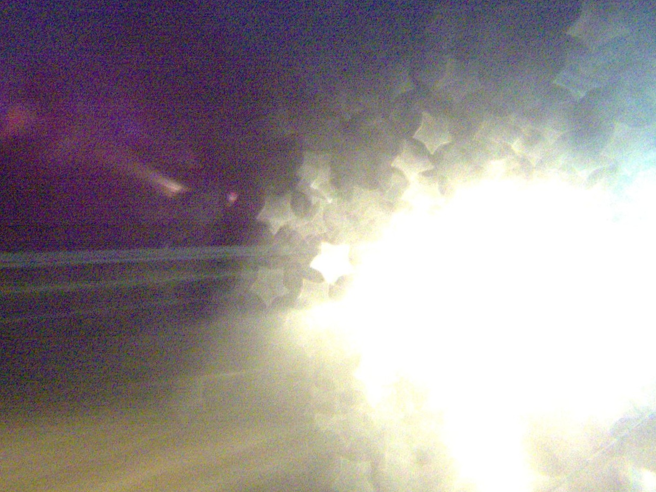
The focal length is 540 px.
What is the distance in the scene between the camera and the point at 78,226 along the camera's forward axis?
1901 cm

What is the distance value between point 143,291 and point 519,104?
131ft

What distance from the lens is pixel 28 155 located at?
14835 millimetres

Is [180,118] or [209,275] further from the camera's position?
[180,118]

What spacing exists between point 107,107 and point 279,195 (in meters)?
8.07

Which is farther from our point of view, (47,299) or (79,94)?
(79,94)

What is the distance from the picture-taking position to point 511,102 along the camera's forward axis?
4461cm

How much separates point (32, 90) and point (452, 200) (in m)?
29.0

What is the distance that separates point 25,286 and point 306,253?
345 inches

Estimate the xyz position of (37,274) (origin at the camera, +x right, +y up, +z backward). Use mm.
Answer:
(-6521, -624, -11482)

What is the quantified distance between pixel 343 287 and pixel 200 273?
13.0 feet

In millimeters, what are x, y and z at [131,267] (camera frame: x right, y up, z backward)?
(-5256, -559, -13960)

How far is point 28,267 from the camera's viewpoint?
1226 centimetres

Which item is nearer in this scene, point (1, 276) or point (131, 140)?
point (1, 276)

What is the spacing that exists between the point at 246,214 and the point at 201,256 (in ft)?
33.3

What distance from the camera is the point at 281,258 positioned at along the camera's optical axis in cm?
1749

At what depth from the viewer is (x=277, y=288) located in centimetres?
1145

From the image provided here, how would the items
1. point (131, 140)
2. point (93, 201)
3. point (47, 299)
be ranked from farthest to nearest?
point (131, 140)
point (93, 201)
point (47, 299)

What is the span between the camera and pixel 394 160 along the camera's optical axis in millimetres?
29526

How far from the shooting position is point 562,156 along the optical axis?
165ft

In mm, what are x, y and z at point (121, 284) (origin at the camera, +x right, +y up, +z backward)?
(-4657, -841, -11745)

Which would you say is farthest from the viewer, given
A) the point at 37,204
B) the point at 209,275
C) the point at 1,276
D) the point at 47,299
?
the point at 37,204

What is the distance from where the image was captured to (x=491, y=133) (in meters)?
45.4
